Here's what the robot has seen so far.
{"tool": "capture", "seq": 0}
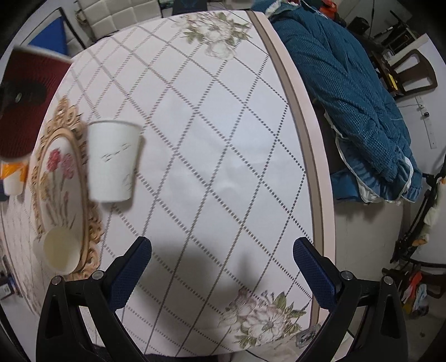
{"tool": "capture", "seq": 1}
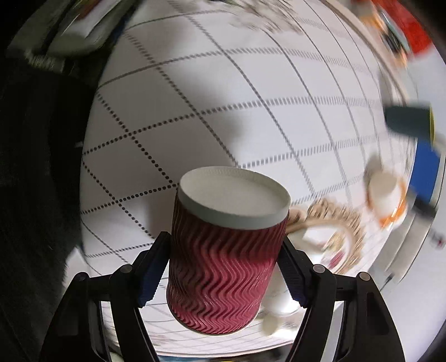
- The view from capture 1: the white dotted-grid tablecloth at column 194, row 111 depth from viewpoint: 12.9 cm
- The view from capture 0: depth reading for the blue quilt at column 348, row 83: 60.2 cm
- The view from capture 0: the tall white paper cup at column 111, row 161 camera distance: 15.6 cm
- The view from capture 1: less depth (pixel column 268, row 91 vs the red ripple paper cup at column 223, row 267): the red ripple paper cup at column 223, row 267
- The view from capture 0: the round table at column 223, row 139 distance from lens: 22.1 cm
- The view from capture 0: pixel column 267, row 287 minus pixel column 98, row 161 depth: 7.2 cm
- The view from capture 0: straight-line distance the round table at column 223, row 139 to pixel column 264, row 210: 10.9 cm
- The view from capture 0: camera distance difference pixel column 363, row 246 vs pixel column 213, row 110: 83.0 cm
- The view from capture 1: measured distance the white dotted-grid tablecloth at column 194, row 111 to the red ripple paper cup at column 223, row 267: 11.6 cm
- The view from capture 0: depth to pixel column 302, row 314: 22.6 cm
